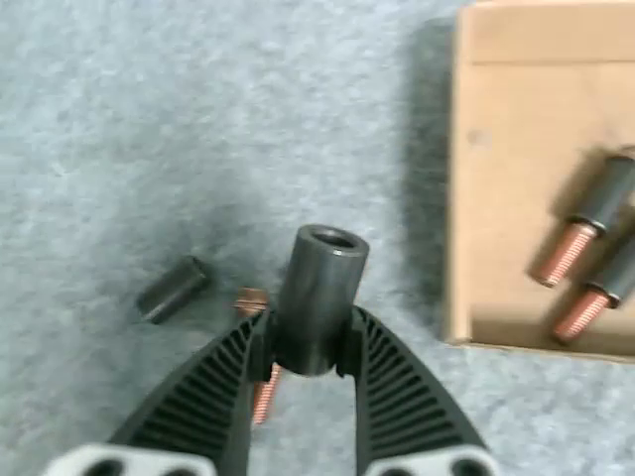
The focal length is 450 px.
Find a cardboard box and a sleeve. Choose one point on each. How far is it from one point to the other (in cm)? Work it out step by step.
Cardboard box: at (496, 35), depth ≈ 22.1 cm
Sleeve: at (318, 288), depth ≈ 10.9 cm
Difference across the image ≈ 14.1 cm
Depth difference = 22.1 − 10.9 = 11.2 cm
Total distance = √(difference across the image² + depth difference²) = √(14.1² + 11.2²) = 18.0 cm
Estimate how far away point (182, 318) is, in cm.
22.8
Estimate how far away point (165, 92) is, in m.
0.270
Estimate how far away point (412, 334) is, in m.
0.210
